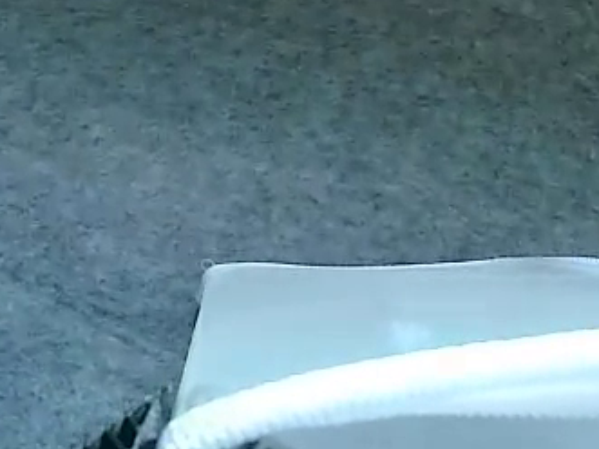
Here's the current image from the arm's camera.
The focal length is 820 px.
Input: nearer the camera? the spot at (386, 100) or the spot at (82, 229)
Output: spot at (82, 229)
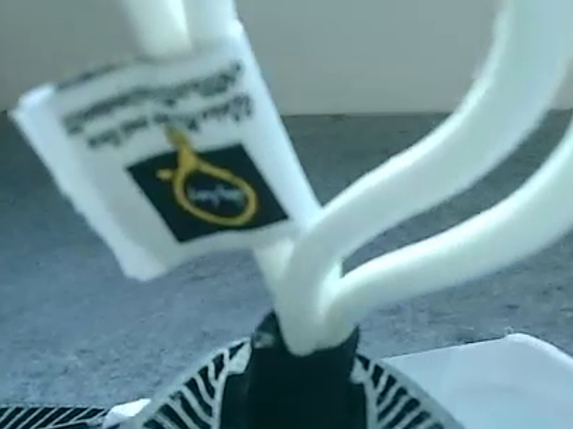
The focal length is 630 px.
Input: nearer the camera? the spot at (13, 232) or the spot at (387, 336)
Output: spot at (387, 336)
